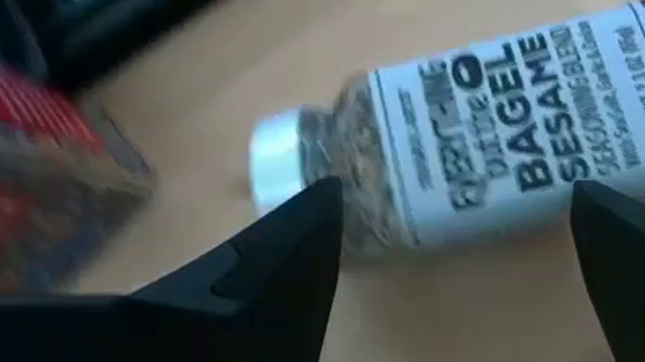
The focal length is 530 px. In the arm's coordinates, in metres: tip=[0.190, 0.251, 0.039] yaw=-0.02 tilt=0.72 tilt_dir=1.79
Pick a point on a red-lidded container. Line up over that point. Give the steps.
Red-lidded container: at (10, 174)
Spot straight below the gripper: (445, 205)
Offset right in the picture ≈ -0.103 m
Offset up in the picture ≈ 0.010 m
Picture right, in the arm's axes = (cos(yaw), sin(yaw)) = (cos(-0.02), sin(-0.02)) = (1.000, -0.020)
Picture up, in the arm's axes = (-sin(yaw), cos(yaw)) = (0.020, 1.000)
Move = offset right × picture right + offset up × picture up = -0.103 × (1.000, -0.020) + 0.010 × (0.020, 1.000) = (-0.103, 0.012) m
Target = tip + move = (0.190, 0.251) + (-0.103, 0.012) = (0.087, 0.263) m
Length of the move = √((-0.103)² + 0.012²) = 0.104 m
Lined up to begin with (within 0.02 m)? 0.104 ≥ 0.02, so no
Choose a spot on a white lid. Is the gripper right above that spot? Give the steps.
White lid: at (278, 172)
Spot straight below the gripper: (445, 205)
Offset right in the picture ≈ -0.038 m
Offset up in the picture ≈ 0.009 m
Picture right, in the arm's axes = (cos(yaw), sin(yaw)) = (cos(-0.02), sin(-0.02)) = (1.000, -0.020)
Picture up, in the arm's axes = (-sin(yaw), cos(yaw)) = (0.020, 1.000)
Move = offset right × picture right + offset up × picture up = -0.038 × (1.000, -0.020) + 0.009 × (0.020, 1.000) = (-0.038, 0.010) m
Target = tip + move = (0.190, 0.251) + (-0.038, 0.010) = (0.152, 0.261) m
Length of the move = √((-0.038)² + 0.010²) = 0.039 m
Lined up (within 0.02 m)? 0.039 ≥ 0.02, so no
